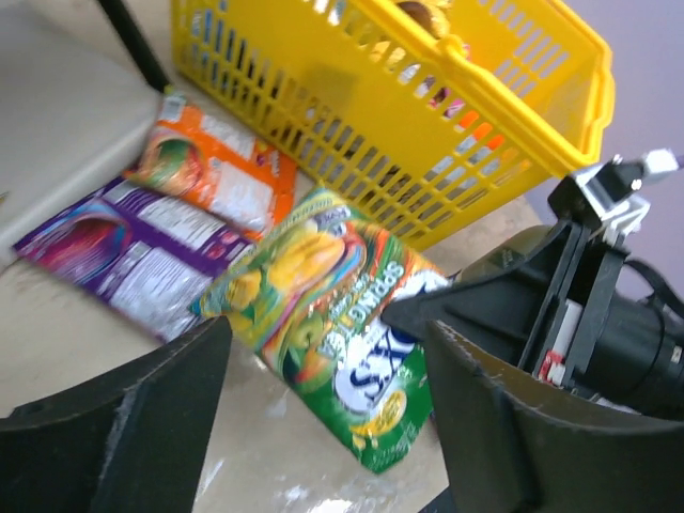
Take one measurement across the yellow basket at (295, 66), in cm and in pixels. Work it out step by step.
Actual size ~ 37.6 cm
Edges: (248, 124), (607, 124)
Size in pixels = 607 - 248 = 359 px
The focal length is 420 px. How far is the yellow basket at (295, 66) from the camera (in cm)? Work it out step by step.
Depth = focal length * actual size / size in pixels = 420 * 37.6 / 359 = 44.0 cm
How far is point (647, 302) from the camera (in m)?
0.241
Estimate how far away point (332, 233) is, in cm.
27.2
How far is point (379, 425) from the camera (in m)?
0.235
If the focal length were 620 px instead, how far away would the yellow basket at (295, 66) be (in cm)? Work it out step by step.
Depth = focal length * actual size / size in pixels = 620 * 37.6 / 359 = 64.9 cm
